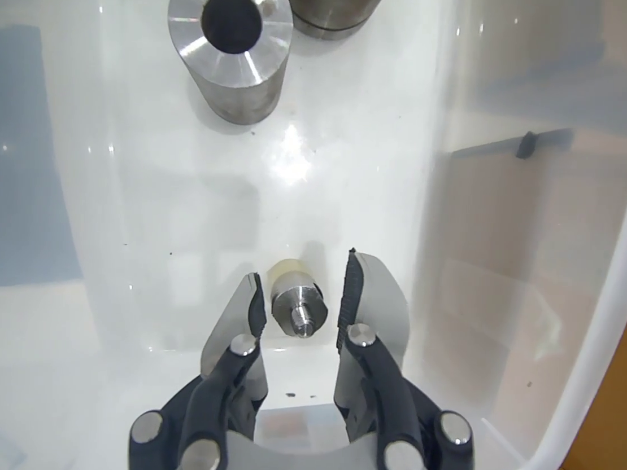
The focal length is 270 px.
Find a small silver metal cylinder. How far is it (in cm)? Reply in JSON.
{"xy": [231, 38], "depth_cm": 8.5}
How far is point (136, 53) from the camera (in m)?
0.114
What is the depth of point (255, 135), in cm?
13.4
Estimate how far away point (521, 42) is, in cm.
10.0
